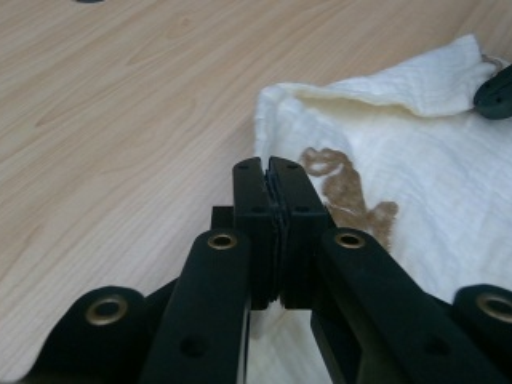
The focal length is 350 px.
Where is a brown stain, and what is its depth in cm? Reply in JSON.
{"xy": [325, 164], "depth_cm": 18.9}
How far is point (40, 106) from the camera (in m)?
0.230
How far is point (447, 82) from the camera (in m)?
0.221
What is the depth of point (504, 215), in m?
0.188
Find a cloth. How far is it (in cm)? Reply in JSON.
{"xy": [460, 180], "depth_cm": 19.9}
